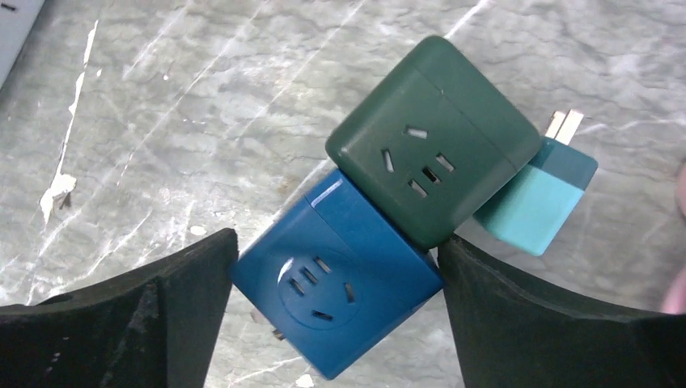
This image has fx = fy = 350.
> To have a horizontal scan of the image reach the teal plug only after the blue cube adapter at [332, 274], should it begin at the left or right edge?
Left.
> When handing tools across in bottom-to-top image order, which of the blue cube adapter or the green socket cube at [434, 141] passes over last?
The green socket cube.
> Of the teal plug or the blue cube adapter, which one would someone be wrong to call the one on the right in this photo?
The blue cube adapter.
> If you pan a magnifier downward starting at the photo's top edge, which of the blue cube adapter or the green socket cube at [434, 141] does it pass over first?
The green socket cube.
